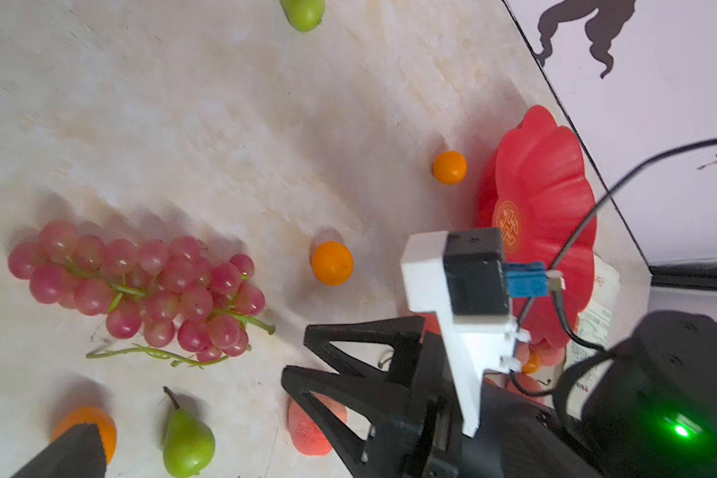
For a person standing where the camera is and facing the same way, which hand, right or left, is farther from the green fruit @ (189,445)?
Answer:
Right.
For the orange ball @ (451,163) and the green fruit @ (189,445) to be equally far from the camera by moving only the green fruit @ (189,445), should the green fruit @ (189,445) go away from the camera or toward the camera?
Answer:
Away from the camera.
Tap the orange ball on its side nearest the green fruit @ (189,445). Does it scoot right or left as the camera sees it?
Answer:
Right.
